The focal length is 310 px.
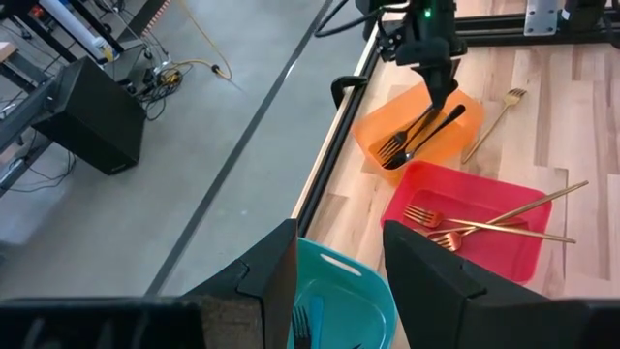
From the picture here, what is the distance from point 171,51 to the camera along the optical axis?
3.120 metres

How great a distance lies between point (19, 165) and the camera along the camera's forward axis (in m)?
2.253

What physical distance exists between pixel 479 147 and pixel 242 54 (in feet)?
8.220

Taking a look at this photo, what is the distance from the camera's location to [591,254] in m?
0.395

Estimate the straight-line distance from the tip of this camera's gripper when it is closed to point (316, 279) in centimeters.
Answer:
39.4

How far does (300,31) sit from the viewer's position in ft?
8.346

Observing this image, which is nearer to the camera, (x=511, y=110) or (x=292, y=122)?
(x=511, y=110)

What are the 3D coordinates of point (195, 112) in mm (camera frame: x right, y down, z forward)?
(-905, -497, 2411)

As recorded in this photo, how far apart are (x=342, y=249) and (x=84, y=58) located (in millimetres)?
2500

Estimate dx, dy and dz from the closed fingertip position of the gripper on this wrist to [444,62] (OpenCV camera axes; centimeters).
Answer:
(17.4, -18.0, 32.7)

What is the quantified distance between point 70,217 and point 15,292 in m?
0.528

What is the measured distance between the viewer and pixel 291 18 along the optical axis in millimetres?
2709

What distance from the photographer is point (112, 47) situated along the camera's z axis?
10.268ft

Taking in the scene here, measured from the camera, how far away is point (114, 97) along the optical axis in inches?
90.66

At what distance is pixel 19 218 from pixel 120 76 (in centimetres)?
144.1

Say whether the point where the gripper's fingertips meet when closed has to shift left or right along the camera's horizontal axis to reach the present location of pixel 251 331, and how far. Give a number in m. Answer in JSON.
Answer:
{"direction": "left", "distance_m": 0.020}

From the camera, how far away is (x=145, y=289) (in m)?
1.665

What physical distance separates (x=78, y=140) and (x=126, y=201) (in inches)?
18.91

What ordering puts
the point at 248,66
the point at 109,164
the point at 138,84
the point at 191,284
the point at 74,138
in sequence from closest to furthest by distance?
the point at 191,284
the point at 74,138
the point at 109,164
the point at 248,66
the point at 138,84

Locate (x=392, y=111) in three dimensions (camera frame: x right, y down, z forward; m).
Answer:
(0.147, -0.120, 0.575)

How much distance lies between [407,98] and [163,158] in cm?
207.1

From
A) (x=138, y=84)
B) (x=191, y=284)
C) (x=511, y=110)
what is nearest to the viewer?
(x=511, y=110)

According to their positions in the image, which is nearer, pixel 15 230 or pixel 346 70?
pixel 346 70

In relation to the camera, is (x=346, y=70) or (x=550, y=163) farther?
(x=346, y=70)

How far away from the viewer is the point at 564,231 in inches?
16.47

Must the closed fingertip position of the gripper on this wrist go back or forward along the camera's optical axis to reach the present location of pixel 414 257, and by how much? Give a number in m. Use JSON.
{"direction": "back", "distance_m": 0.031}

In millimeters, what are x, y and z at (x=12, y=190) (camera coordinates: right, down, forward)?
(-2560, 110, 2646)
